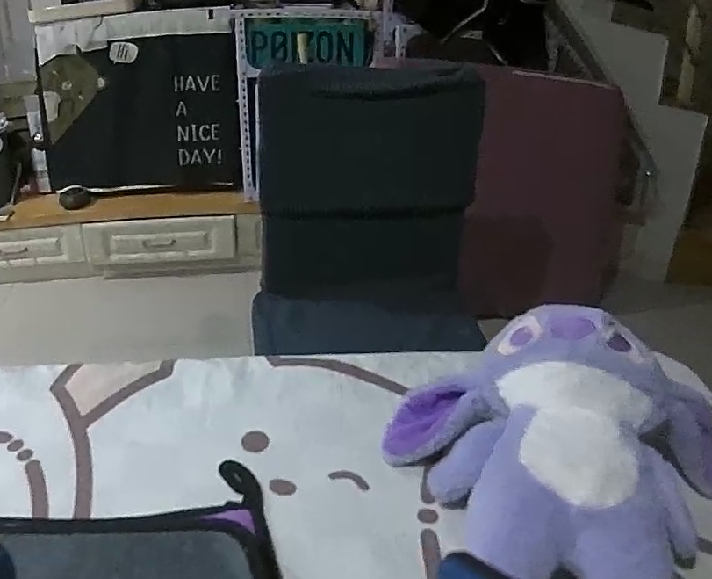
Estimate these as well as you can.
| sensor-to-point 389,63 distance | 167 cm |
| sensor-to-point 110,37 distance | 175 cm |
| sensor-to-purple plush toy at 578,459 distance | 36 cm |
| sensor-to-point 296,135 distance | 103 cm |
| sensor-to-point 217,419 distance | 45 cm |
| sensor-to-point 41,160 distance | 195 cm |
